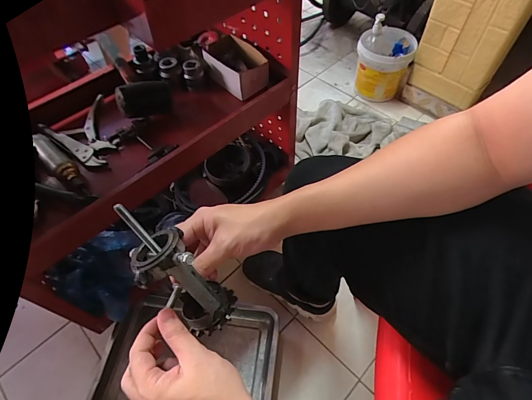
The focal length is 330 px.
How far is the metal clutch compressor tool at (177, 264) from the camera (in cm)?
30.2
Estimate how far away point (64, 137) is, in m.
0.67
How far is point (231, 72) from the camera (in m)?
0.72
